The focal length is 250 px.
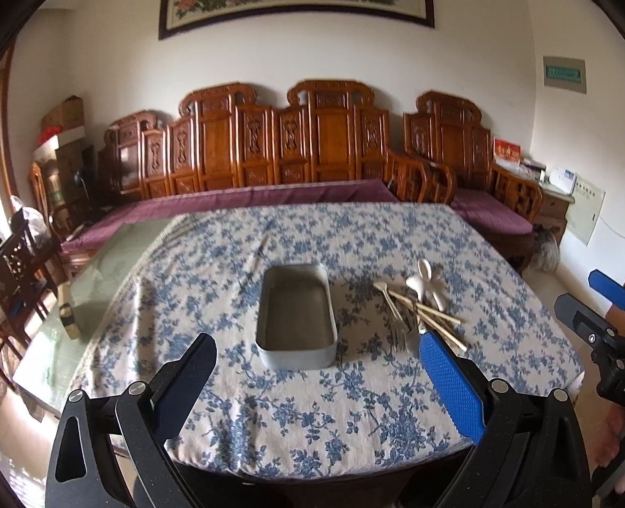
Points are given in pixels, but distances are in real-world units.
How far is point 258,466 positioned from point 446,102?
1.91 metres

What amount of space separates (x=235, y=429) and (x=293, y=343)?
0.581ft

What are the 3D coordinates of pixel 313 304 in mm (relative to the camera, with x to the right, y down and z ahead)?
(2, 99, 485)

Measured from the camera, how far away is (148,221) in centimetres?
87.1

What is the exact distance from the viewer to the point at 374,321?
0.45 metres

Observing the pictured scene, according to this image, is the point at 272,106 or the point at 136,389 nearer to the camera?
the point at 136,389

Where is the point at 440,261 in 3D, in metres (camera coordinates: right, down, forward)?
(0.333, 0.018, 0.598)

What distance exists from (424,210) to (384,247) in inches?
13.35

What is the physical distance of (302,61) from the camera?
1224 mm

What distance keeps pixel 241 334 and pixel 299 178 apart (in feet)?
4.00

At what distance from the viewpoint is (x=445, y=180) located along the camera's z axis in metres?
1.07

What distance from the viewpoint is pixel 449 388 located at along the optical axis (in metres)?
0.08

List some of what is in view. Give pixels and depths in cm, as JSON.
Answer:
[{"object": "wall", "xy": [277, 65], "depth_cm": 122.7}, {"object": "tray", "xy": [296, 312], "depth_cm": 47.0}, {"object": "tablecloth", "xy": [319, 415], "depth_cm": 30.1}]

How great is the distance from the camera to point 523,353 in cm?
33.4

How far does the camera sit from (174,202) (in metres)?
1.35

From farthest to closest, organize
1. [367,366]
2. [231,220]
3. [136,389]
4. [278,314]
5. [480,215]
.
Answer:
[480,215] > [231,220] > [278,314] > [367,366] > [136,389]

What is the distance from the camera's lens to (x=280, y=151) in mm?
1424

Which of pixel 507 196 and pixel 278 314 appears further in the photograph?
pixel 507 196
